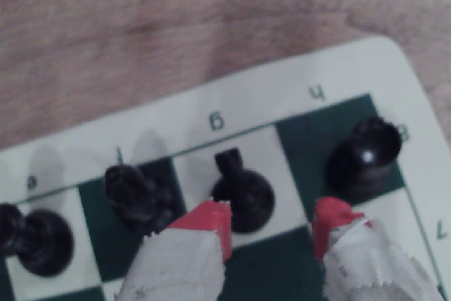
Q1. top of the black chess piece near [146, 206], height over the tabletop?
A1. It reaches 4.2 cm.

